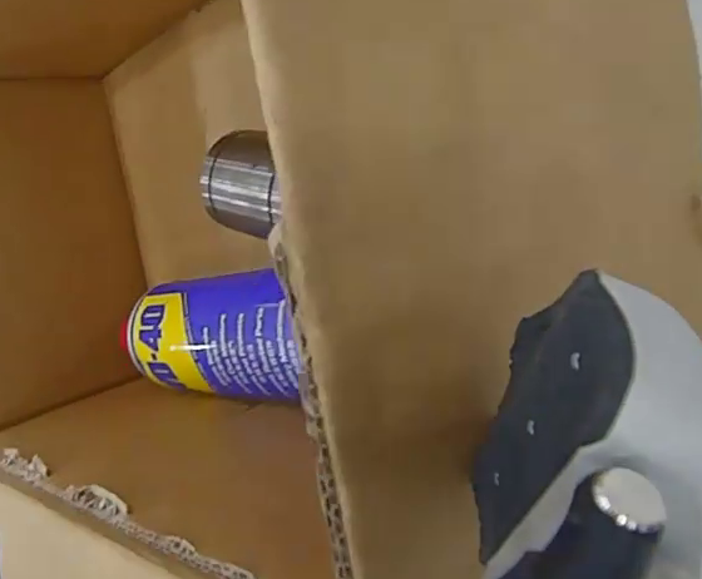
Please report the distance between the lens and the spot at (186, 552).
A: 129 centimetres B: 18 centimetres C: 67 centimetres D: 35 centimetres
B
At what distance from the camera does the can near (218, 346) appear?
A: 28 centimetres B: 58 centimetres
A
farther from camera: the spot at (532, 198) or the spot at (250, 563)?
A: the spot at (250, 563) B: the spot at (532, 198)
A
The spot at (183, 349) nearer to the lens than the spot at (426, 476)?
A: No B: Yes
A
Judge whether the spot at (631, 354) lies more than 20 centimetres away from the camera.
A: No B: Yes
A
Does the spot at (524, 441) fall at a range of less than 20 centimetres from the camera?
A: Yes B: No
A
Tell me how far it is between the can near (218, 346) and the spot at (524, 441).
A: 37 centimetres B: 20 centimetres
B
